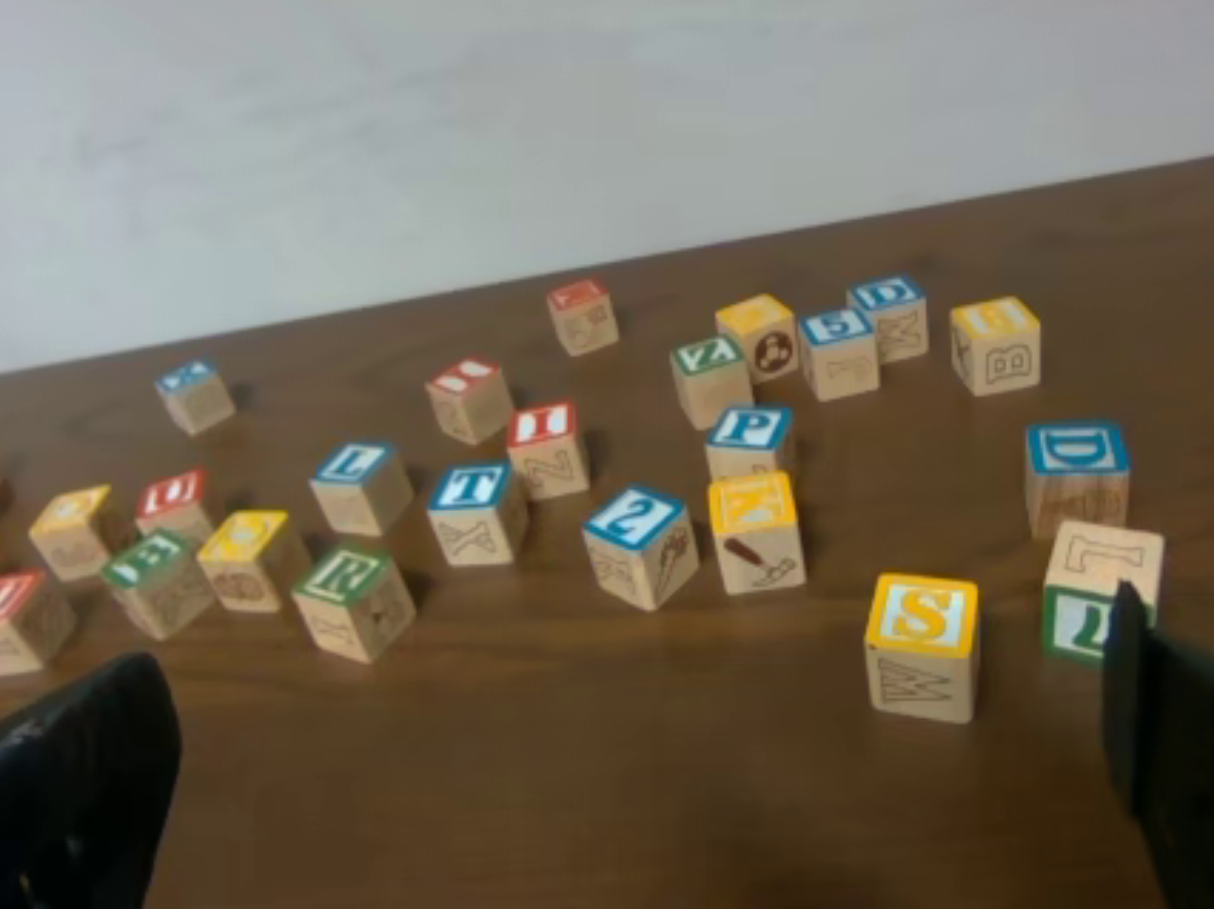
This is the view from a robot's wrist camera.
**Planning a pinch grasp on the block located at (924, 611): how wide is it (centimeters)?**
3.1 centimeters

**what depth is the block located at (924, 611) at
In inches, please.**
10.9 inches

